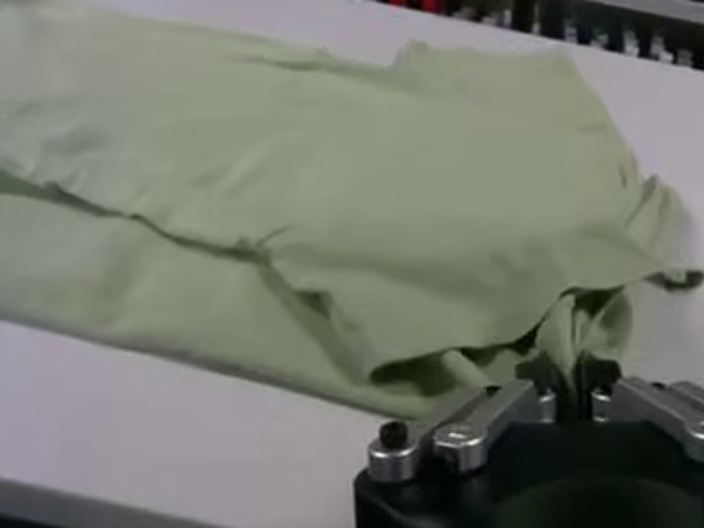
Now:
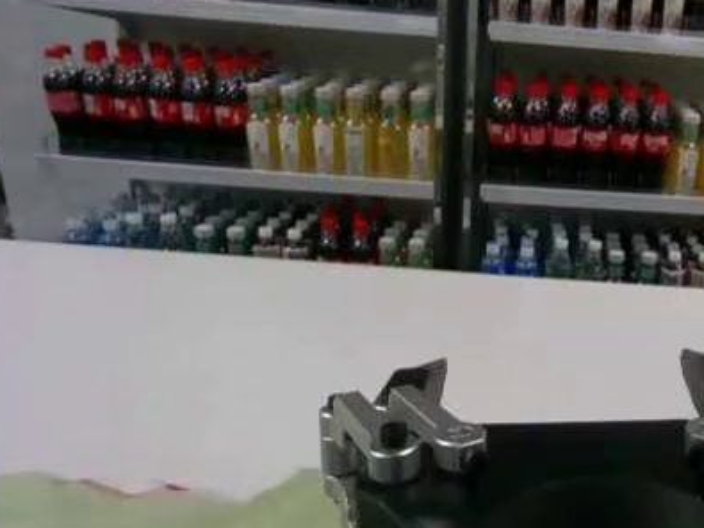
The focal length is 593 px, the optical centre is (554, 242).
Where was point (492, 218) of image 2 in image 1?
[563, 17]
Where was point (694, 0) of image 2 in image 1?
out of view
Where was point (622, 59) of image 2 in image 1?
out of view
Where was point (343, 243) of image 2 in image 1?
hidden
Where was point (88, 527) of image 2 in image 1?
[212, 171]
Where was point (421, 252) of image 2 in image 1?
hidden
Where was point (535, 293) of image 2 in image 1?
[610, 67]
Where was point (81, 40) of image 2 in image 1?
out of view
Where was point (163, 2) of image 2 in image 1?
out of view
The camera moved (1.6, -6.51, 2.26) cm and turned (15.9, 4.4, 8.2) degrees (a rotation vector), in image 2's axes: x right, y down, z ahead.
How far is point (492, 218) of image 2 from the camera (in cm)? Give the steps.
Match in image 1: (563, 17)
Lens distortion: small
With the camera's turn undone = (563, 17) rotated by (-15.9, -4.4, -8.2) degrees = (499, 195)
Shift in y = 195 - 218 = -23 px
Pixels from centre = 195 - 242 = -47 px
Depth = (focal length * move down - pixels from centre * move ahead) / shift = (593 * (-6.51) - (-47) * 2.26) / (-23) = (-3860.43 - (-106.22)) / (-23) = -3754.21 / (-23) = 163.2 cm
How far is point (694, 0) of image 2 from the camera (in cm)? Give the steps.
Match in image 1: out of view, so can't triangulate
Estimated depth ≈ 132.5 cm
